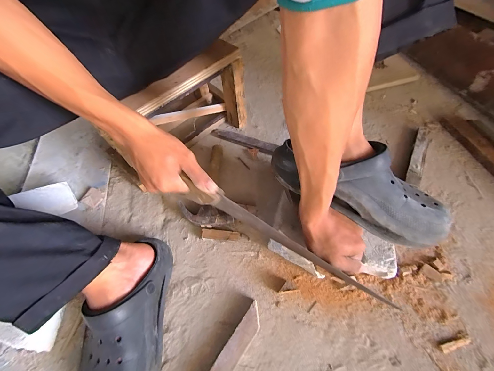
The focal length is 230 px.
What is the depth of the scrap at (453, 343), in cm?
37.3
